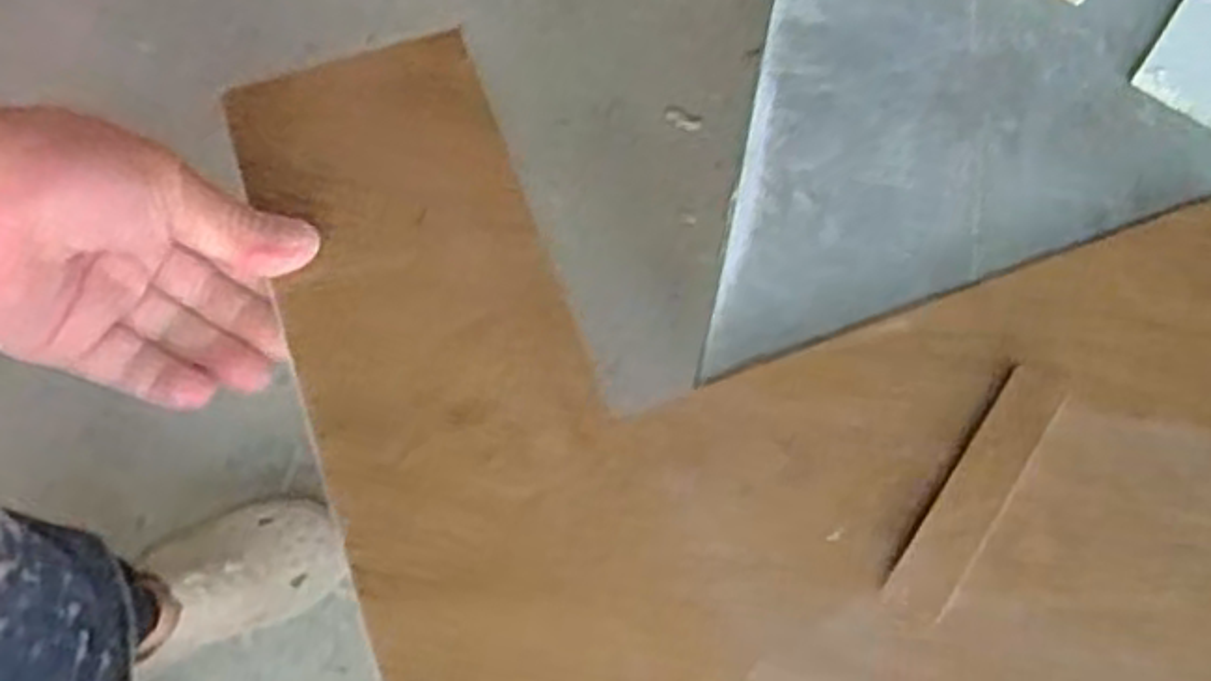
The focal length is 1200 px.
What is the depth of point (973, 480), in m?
0.41
